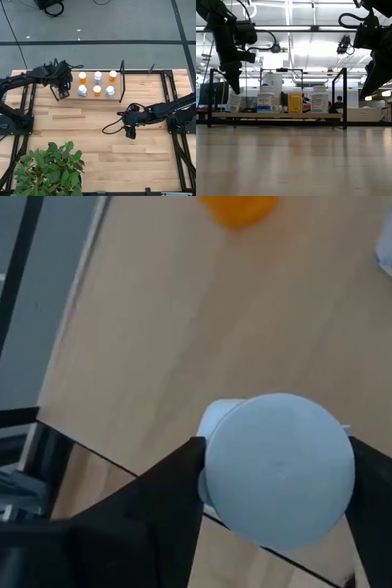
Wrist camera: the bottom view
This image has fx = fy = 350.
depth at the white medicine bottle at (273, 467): 89 mm
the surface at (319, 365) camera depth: 162 mm
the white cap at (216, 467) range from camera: 91 mm
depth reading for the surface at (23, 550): 36 mm
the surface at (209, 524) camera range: 233 mm
